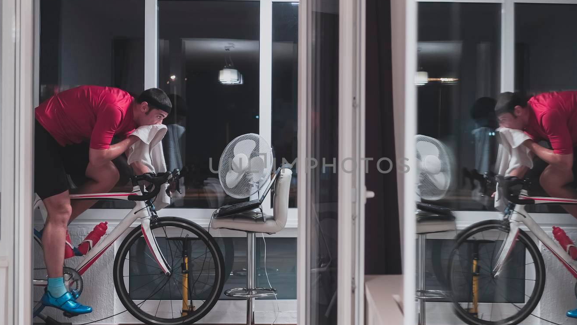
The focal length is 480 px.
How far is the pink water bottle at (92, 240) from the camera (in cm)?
333.2
